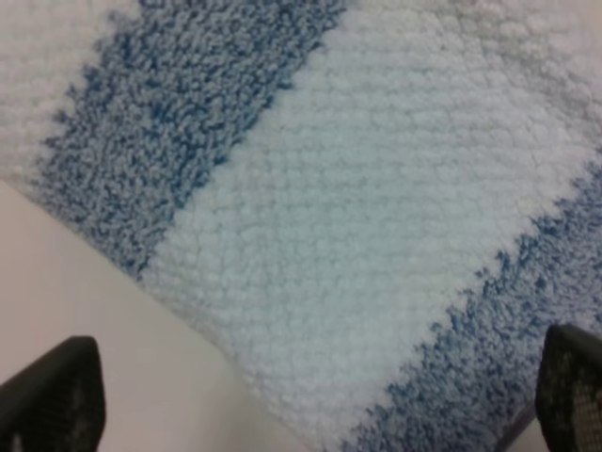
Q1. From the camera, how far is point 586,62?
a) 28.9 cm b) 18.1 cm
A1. b) 18.1 cm

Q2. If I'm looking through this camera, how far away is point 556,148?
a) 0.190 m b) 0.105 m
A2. a) 0.190 m

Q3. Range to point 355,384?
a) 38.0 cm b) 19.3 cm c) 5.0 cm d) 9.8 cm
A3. b) 19.3 cm

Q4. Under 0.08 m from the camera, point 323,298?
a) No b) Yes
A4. a) No

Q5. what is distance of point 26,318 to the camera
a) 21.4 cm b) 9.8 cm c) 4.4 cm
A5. a) 21.4 cm

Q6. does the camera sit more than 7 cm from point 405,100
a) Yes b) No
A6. a) Yes

